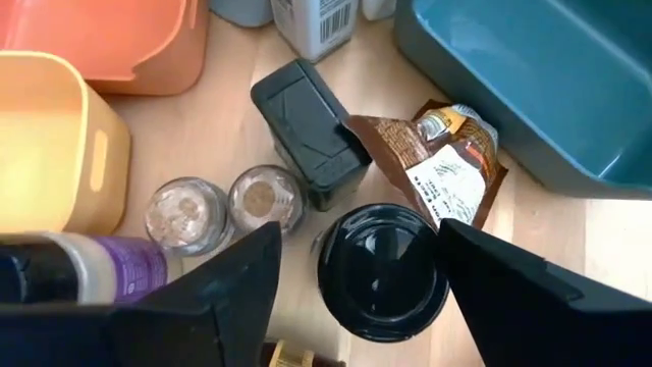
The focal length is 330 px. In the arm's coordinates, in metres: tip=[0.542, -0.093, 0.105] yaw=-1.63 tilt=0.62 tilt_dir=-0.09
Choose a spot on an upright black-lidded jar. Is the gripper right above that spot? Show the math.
Upright black-lidded jar: at (382, 270)
Going straight down, the gripper lands at: (355, 240)
Error right in the image ≈ 0.009 m
Error up in the image ≈ -0.010 m
Image right, in the arm's axes = (cos(yaw), sin(yaw)) = (cos(-1.63), sin(-1.63)) = (-0.059, -0.998)
Image up, in the arm's axes = (-sin(yaw), cos(yaw)) = (0.998, -0.059)
Move = error right · image right + error up · image up = 0.009 · (-0.059, -0.998) + (-0.010) · (0.998, -0.059) = (-0.011, -0.008) m
Goal = tip + move = (0.542, -0.093) + (-0.011, -0.008) = (0.531, -0.101) m
Distance to move = √((-0.011)² + (-0.008)²) = 0.014 m
Lined up (within 0.02 m)? 0.014 < 0.02, so yes
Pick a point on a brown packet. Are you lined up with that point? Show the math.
Brown packet: at (438, 162)
Going straight down, the gripper lands at: (355, 240)
Error right in the image ≈ 0.049 m
Error up in the image ≈ 0.044 m
Image right, in the arm's axes = (cos(yaw), sin(yaw)) = (cos(-1.63), sin(-1.63)) = (-0.059, -0.998)
Image up, in the arm's axes = (-sin(yaw), cos(yaw)) = (0.998, -0.059)
Move = error right · image right + error up · image up = 0.049 · (-0.059, -0.998) + 0.044 · (0.998, -0.059) = (0.041, -0.051) m
Goal = tip + move = (0.542, -0.093) + (0.041, -0.051) = (0.583, -0.144) m
Distance to move = √(0.041² + (-0.051)²) = 0.065 m
Lined up (within 0.02 m)? 0.065 ≥ 0.02, so no
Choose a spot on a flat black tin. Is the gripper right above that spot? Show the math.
Flat black tin: at (310, 133)
Going straight down, the gripper lands at: (355, 240)
Error right in the image ≈ -0.016 m
Error up in the image ≈ 0.048 m
Image right, in the arm's axes = (cos(yaw), sin(yaw)) = (cos(-1.63), sin(-1.63)) = (-0.059, -0.998)
Image up, in the arm's axes = (-sin(yaw), cos(yaw)) = (0.998, -0.059)
Move = error right · image right + error up · image up = -0.016 · (-0.059, -0.998) + 0.048 · (0.998, -0.059) = (0.049, 0.013) m
Goal = tip + move = (0.542, -0.093) + (0.049, 0.013) = (0.591, -0.080) m
Distance to move = √(0.049² + 0.013²) = 0.051 m
Lined up (within 0.02 m)? 0.051 ≥ 0.02, so no
